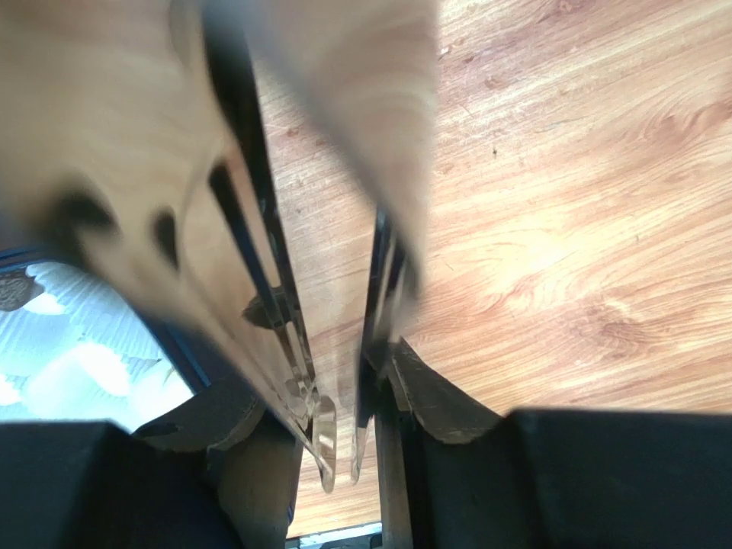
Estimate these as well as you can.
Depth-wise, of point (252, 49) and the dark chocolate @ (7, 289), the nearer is point (252, 49).
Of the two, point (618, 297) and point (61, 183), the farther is point (618, 297).
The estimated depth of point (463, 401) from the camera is 3.3 in.
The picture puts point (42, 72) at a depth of 6.6 in.
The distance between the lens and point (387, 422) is 3.2 in.
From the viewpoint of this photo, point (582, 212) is 7.8 in away.
